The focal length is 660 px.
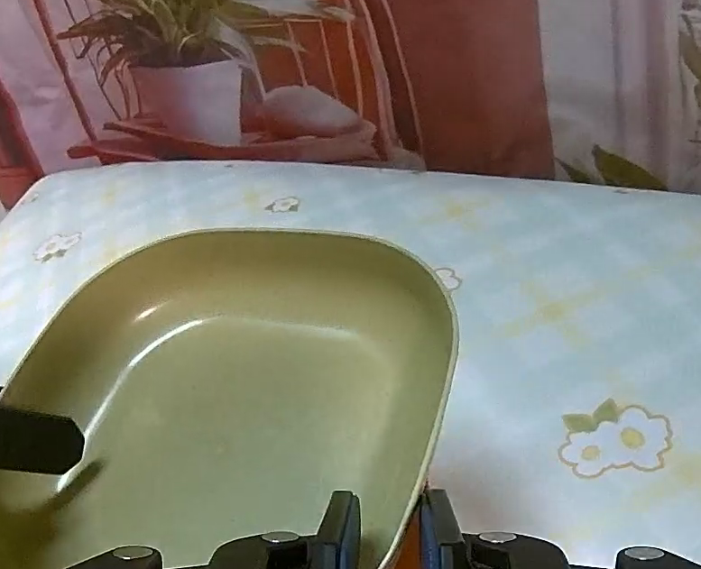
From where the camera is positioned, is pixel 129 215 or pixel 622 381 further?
pixel 129 215

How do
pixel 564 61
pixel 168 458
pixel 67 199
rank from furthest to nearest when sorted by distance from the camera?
pixel 67 199, pixel 564 61, pixel 168 458

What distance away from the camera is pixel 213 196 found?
0.491 metres

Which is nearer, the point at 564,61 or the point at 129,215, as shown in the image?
the point at 564,61

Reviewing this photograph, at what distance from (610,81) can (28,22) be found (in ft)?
1.960

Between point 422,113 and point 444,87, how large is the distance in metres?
0.032

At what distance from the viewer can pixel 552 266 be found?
1.110 ft

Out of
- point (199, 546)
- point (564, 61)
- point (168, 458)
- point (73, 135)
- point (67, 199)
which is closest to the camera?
point (199, 546)

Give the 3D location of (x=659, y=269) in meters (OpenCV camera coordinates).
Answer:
(0.157, -0.010, 0.318)

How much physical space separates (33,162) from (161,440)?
76.2cm

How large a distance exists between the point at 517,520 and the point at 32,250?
0.439m

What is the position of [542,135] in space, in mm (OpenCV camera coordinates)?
(138, -110, 470)

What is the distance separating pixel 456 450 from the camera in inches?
10.46

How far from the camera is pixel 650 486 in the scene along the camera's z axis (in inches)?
8.94

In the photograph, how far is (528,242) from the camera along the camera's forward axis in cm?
36.0

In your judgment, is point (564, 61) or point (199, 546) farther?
point (564, 61)

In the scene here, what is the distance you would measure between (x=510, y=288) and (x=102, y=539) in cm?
23.3

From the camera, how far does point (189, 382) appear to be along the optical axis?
197 millimetres

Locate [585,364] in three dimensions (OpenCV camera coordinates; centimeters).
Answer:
(10.3, 3.4, 28.2)

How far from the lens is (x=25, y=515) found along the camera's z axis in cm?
17.3

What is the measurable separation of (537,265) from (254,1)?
32.1cm

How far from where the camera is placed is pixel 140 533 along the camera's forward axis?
0.546 ft

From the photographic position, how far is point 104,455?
0.611 feet
